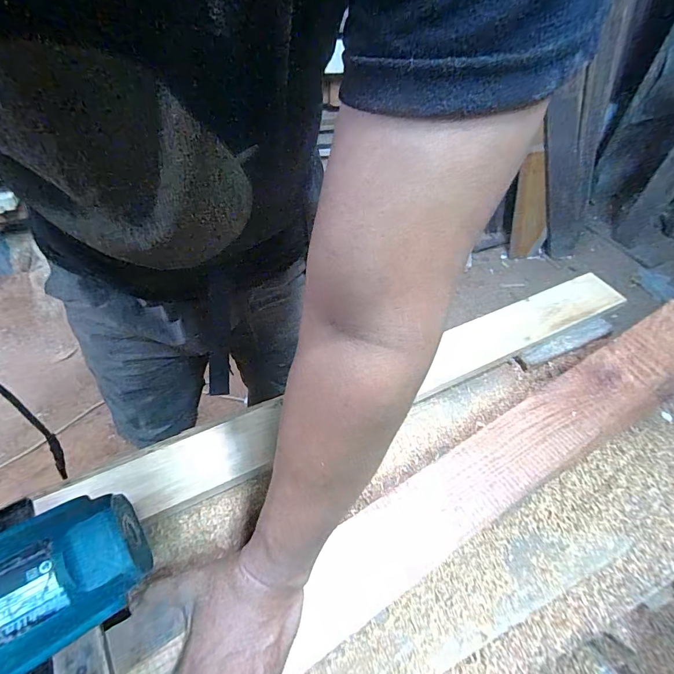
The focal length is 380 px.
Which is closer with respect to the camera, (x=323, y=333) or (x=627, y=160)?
(x=323, y=333)

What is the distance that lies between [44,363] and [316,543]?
4.799 feet

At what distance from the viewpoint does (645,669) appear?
2.426ft

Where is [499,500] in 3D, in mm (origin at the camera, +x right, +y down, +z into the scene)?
(180, 181, 422)

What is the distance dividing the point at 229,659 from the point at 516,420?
0.390m

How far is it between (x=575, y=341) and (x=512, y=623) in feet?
1.462

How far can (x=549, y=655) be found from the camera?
0.419 meters

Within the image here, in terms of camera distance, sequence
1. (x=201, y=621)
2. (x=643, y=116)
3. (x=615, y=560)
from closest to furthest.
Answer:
(x=201, y=621) → (x=615, y=560) → (x=643, y=116)

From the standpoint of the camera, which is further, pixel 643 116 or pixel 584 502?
pixel 643 116

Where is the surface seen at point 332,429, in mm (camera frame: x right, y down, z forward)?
(-3, 56, 228)

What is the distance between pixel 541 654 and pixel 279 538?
1.168 feet

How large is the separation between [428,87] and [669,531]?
646 millimetres

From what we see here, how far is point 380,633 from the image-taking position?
1.355 feet

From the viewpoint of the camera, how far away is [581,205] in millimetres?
1733

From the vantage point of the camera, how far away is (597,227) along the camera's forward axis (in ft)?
5.615

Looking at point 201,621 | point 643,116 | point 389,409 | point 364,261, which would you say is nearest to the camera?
point 364,261

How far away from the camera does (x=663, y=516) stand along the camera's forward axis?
515 mm

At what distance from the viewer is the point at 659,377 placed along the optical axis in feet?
1.735

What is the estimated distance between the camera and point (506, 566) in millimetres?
456

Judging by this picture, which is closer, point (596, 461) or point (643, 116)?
point (596, 461)

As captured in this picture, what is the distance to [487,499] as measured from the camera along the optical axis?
1.383ft

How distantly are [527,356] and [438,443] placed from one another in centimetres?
22.3

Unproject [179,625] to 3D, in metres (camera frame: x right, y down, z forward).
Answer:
(-0.141, 0.259, 0.342)
